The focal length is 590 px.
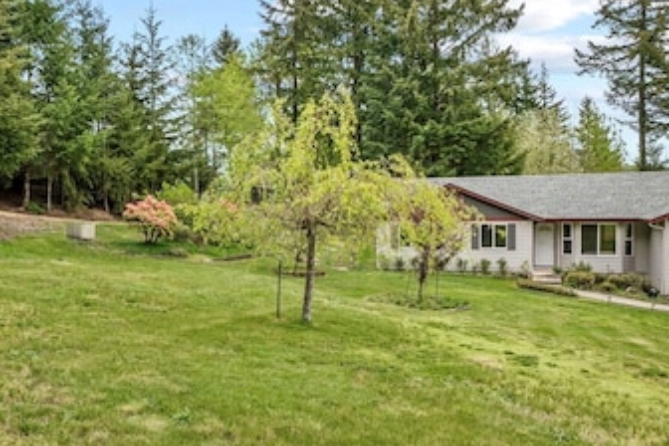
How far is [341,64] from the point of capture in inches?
1498

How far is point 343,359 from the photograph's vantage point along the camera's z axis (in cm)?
916

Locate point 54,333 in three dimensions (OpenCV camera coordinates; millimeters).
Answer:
(-4269, 1684, 8535)

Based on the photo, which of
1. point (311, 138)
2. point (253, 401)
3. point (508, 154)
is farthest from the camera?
point (508, 154)

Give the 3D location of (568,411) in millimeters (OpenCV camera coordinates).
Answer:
(2922, 2395, 7766)

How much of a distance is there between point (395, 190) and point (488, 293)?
9512 mm

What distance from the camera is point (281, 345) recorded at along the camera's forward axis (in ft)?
31.1

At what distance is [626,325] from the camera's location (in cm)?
1621

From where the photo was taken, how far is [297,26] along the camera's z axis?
1474 inches

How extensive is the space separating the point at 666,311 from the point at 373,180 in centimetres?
1314

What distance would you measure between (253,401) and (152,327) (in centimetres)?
375

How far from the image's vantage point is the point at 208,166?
35754 millimetres

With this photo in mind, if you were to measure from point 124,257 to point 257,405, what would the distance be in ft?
50.5

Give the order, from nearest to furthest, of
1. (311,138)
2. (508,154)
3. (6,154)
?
1. (311,138)
2. (6,154)
3. (508,154)

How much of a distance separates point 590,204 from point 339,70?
17.7m

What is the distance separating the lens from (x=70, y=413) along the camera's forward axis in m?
5.65

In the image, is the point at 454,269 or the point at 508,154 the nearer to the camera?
the point at 454,269

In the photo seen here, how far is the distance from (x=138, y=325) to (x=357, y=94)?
1161 inches

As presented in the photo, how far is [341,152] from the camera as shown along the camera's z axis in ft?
37.0

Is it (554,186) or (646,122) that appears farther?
(646,122)

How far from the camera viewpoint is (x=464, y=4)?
35.3 metres

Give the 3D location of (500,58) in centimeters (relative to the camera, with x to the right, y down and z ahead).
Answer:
(942, -947, 3560)

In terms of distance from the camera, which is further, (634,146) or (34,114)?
(634,146)
